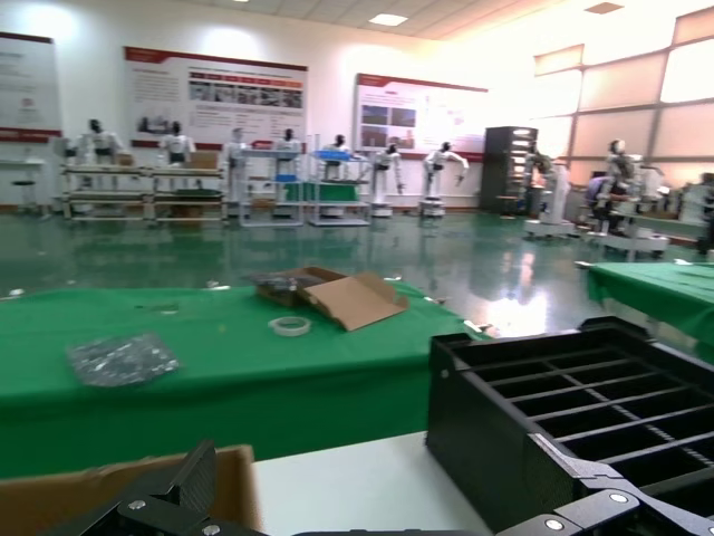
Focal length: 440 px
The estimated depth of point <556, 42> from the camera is 782.2 centimeters.
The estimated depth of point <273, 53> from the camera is 733.0 centimeters.
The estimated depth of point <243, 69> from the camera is 721.6 centimeters.
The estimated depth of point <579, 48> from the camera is 754.4 centimeters.
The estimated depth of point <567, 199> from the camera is 640.2 centimeters.
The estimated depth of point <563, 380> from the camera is 56.1 centimeters.
